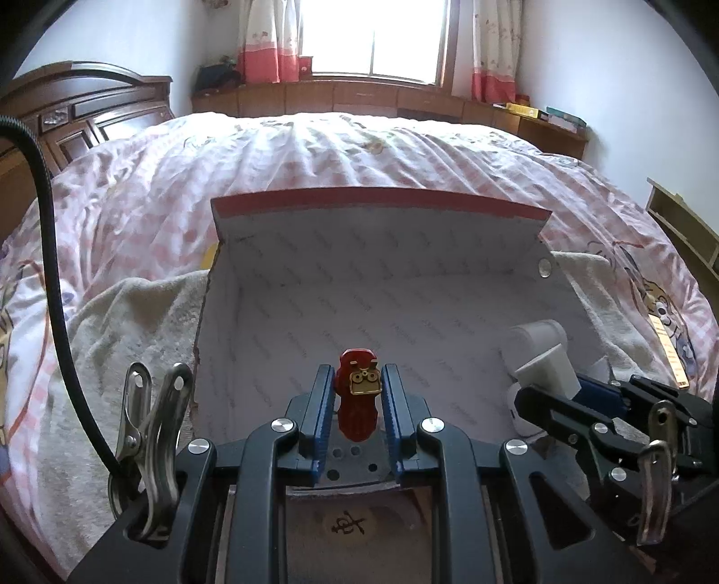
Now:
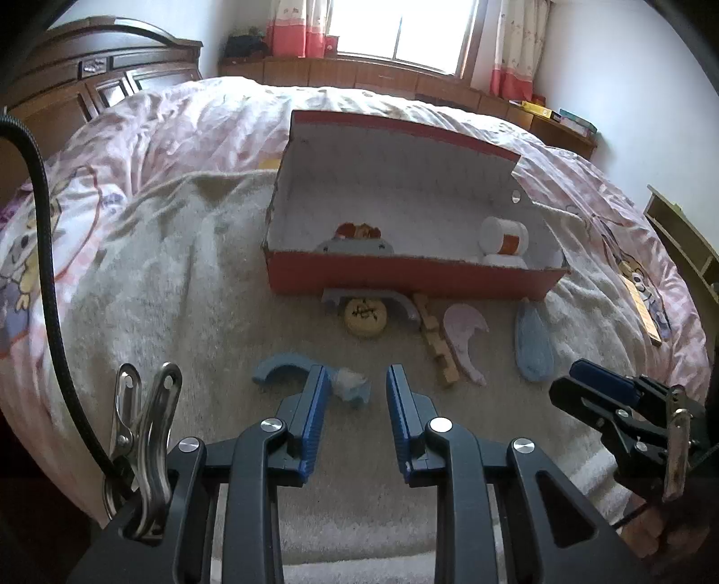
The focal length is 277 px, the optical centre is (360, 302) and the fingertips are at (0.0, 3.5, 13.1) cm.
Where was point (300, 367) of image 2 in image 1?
out of view
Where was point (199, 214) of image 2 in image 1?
[135, 352]
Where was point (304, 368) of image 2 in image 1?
out of view
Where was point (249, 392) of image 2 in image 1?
out of view
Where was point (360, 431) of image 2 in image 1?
out of view
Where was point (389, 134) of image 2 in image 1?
[363, 211]
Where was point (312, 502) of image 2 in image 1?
out of view
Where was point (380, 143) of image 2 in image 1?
[352, 224]
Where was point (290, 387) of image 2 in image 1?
out of view
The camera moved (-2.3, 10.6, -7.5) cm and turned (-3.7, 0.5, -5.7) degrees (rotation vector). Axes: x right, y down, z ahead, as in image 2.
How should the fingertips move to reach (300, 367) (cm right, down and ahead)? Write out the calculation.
In image 1: out of view, so can't triangulate
Depth ≈ 16.2 cm
Right of the camera ≈ -3.6 cm
Down from the camera ≈ 4.0 cm
From the fingertips = (right, down, depth) - fingertips = (-3.6, 4.0, 16.2) - (0.0, 3.5, 13.1) = (-3.6, 0.5, 3.1) cm
If I closed now, would that point be between the fingertips? no
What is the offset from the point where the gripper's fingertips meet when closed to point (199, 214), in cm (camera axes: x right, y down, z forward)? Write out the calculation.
In image 1: (135, 352)
Lens distortion: too large to triangulate
Depth ≈ 24.8 cm
Right of the camera ≈ -17.0 cm
Down from the camera ≈ -9.3 cm
From the fingertips = (right, down, depth) - fingertips = (-17.0, -9.3, 24.8) - (0.0, 3.5, 13.1) = (-17.0, -12.8, 11.7) cm
If I closed now, would that point be between the fingertips? no
